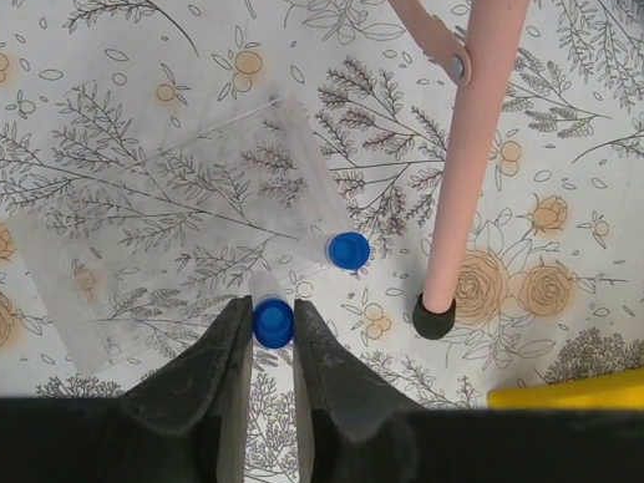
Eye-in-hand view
Which one's nearer, pixel (455,276) or pixel (417,228)?
Answer:
pixel (455,276)
Which one's nearer, pixel (386,132) or pixel (480,469)?
Answer:
pixel (480,469)
Which one's nearer, pixel (118,286) or pixel (586,258)?
Answer:
pixel (118,286)
what is distance of pixel (264,355) to the camera
Measure in millimetres.
Answer:
263 mm
